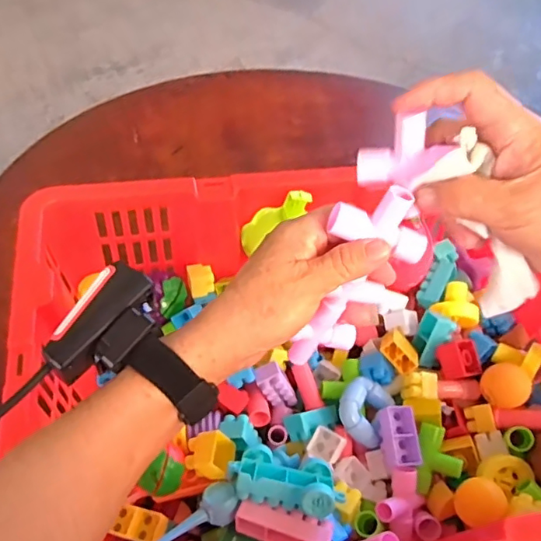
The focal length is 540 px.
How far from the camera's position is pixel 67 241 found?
0.47 metres

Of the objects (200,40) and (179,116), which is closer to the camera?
(179,116)

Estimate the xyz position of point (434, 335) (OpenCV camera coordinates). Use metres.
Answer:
(0.144, 0.058, 0.480)

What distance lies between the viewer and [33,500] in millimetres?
239

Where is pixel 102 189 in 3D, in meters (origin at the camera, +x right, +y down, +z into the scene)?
(-0.145, -0.069, 0.474)

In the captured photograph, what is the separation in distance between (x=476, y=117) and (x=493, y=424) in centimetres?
26.6

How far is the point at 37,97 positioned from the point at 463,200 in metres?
1.60

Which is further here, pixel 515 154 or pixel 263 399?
pixel 263 399

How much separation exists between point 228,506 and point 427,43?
2009 millimetres

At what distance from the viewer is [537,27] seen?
79.77 inches

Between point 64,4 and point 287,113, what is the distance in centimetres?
138.5

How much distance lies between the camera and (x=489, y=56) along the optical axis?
189.7 centimetres

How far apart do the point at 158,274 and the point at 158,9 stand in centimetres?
176.4

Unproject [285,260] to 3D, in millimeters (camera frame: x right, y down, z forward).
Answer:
(8, -5, 312)

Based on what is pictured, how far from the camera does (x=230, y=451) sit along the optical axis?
42.1 cm

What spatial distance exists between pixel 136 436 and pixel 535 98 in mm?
1861

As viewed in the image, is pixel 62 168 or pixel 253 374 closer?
pixel 253 374

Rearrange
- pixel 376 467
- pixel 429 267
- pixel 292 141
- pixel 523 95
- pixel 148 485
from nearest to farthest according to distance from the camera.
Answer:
pixel 148 485
pixel 376 467
pixel 429 267
pixel 292 141
pixel 523 95

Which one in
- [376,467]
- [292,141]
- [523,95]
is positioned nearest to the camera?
[376,467]

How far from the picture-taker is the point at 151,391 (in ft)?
0.92

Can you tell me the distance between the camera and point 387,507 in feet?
1.30

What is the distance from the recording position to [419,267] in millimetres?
539

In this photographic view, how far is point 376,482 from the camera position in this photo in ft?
1.44
